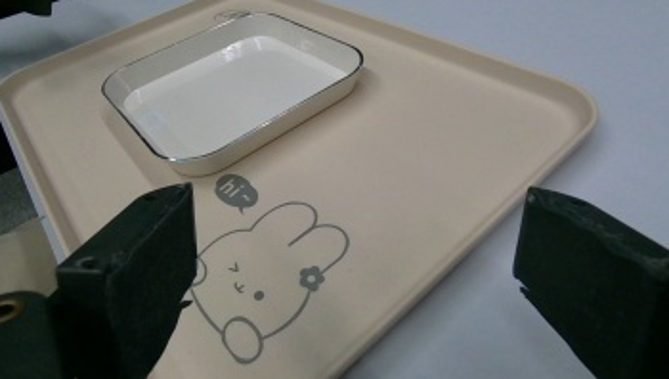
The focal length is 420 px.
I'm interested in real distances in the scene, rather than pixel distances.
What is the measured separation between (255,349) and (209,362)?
0.061ft

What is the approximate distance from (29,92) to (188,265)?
13.58 inches

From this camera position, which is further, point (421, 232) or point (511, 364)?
point (421, 232)

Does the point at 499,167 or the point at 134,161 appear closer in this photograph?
the point at 499,167

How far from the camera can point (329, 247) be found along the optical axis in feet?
0.638

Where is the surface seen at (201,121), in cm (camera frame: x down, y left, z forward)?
(-4.6, 9.0, 27.7)

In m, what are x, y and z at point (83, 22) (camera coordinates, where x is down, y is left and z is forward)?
(-0.187, 0.281, 0.442)

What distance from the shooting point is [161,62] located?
1.076ft

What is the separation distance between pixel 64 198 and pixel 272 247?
0.140 m

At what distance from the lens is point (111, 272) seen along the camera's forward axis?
63mm

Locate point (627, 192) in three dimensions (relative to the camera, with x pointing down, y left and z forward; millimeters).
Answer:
(1, -141, 205)

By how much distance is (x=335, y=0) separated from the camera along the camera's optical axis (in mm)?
405

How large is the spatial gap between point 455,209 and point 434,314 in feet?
0.179

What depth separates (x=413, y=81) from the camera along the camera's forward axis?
0.282 m

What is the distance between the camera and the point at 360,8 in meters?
0.386

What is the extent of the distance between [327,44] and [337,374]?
0.240m

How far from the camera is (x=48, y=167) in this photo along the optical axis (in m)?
0.261

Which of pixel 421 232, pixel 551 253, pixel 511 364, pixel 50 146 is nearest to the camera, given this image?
pixel 551 253

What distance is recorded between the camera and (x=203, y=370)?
16.1cm

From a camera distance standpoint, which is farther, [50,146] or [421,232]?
[50,146]

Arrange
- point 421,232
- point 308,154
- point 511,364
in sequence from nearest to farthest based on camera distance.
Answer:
point 511,364, point 421,232, point 308,154

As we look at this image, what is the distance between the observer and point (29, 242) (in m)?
0.275

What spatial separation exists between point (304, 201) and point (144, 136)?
0.379 ft
